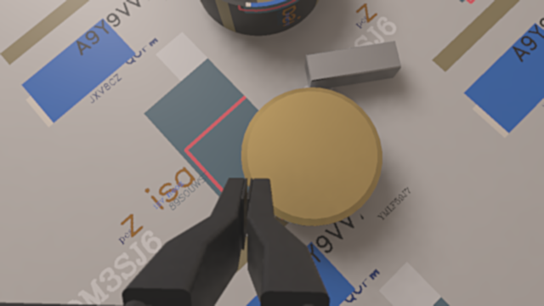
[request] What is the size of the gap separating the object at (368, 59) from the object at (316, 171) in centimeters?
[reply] approx. 0.9 cm
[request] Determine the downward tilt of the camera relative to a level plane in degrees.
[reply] approx. 79 deg
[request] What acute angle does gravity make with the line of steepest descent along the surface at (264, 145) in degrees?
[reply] approx. 90 deg
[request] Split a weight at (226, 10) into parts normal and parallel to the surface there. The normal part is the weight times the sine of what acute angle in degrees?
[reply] approx. 1 deg
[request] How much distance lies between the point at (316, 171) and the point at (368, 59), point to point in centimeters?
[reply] approx. 8.7 cm
